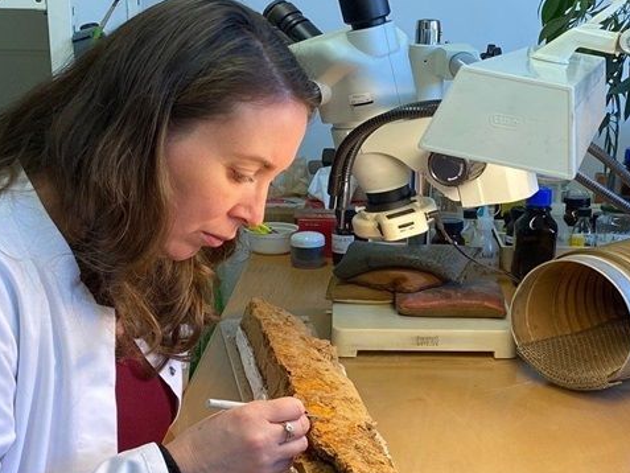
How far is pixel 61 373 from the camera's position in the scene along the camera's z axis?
105 cm

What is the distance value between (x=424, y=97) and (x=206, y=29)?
263 mm

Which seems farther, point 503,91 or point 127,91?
point 127,91

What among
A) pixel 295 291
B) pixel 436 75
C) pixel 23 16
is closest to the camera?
pixel 436 75

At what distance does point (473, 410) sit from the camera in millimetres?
1263

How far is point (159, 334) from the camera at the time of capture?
1.22 m

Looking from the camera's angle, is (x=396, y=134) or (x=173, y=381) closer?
(x=396, y=134)

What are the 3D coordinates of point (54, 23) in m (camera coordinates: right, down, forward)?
(-0.43, -0.35, 1.78)

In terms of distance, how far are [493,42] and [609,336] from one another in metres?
0.95

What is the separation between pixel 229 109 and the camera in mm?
1042

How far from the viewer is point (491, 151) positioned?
825 mm

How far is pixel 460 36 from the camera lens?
228 centimetres

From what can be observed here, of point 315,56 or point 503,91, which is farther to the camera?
point 315,56

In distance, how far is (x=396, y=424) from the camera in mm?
1215

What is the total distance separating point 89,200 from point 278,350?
1.18 ft

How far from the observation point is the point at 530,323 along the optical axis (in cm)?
143

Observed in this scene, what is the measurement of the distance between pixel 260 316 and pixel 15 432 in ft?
1.62

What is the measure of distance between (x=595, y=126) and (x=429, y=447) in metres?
0.42

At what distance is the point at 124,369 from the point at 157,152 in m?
0.34

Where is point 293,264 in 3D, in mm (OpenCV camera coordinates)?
(-37, 52, 1858)

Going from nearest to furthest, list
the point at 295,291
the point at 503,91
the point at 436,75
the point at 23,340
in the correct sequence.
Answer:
1. the point at 503,91
2. the point at 23,340
3. the point at 436,75
4. the point at 295,291

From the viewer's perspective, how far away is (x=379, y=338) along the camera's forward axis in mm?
1447

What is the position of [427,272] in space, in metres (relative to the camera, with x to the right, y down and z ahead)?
(0.17, 0.06, 1.55)
